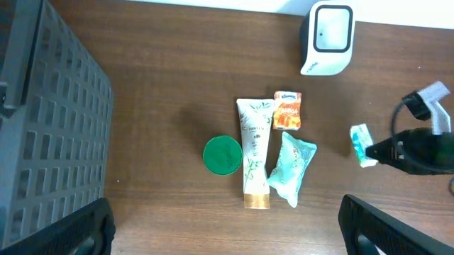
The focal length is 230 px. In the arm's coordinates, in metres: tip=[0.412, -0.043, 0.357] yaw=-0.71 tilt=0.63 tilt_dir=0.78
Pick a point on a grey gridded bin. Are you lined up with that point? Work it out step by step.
Grey gridded bin: at (49, 134)
Where the gripper would land if lowered vertically: (215, 176)
Error right in the image ~ -0.189 m
Error up in the image ~ 0.051 m
Image right, in the arm's axes = (cos(yaw), sin(yaw)) = (cos(-0.71), sin(-0.71)) = (0.758, -0.652)
Image up, in the arm's axes = (-sin(yaw), cos(yaw)) = (0.652, 0.758)
Move = error right * image right + error up * image up = -0.189 * (0.758, -0.652) + 0.051 * (0.652, 0.758) = (-0.110, 0.162) m
New position = tip + move = (0.412, -0.043) + (-0.110, 0.162) = (0.302, 0.119) m
Distance to move = sqrt((-0.110)**2 + 0.162**2) = 0.196 m
Lined up (within 0.02 m)? 0.196 >= 0.02, so no
